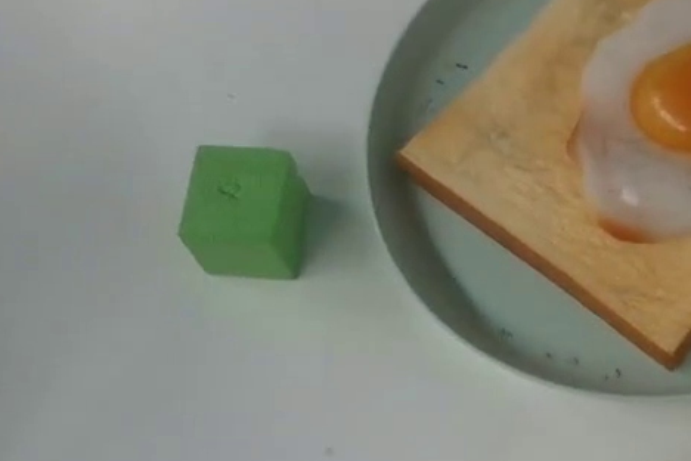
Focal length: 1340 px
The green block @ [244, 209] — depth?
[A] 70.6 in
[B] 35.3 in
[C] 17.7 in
[C]
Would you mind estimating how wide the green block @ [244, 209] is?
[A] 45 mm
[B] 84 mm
[A]
